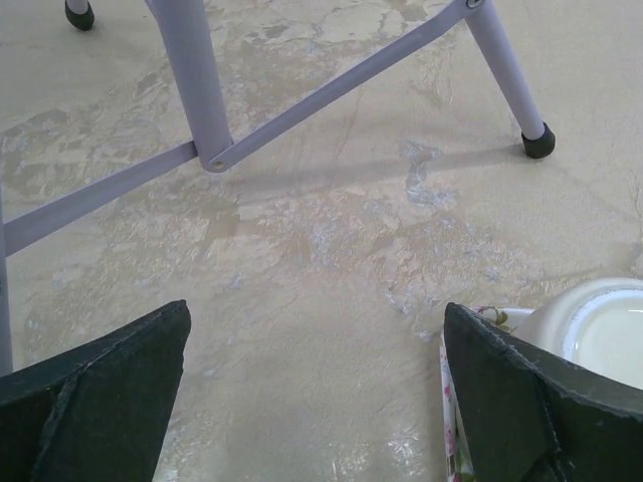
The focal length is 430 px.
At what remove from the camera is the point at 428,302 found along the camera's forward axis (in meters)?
0.242

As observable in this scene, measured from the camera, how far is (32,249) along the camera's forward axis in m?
0.254

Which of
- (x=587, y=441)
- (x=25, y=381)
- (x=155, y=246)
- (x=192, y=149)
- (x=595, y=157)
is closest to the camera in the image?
(x=587, y=441)

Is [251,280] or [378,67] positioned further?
[251,280]

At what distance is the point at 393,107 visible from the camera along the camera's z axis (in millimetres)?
323

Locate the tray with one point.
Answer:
(451,423)

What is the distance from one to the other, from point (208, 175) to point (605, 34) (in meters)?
0.379

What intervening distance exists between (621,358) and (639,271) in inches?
5.99

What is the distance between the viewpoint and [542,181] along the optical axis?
290 millimetres

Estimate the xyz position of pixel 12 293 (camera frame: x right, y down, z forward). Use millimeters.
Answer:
(-168, 29, 240)

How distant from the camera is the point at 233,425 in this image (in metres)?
0.207

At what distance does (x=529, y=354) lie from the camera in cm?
9.6

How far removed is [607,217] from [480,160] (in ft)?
0.297

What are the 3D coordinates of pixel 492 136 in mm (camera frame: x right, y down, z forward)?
(126, -77, 311)

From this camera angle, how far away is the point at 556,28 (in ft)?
1.265

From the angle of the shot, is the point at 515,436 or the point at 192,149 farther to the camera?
the point at 192,149

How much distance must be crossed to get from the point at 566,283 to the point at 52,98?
0.370 meters

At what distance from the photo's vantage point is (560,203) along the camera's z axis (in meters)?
0.281
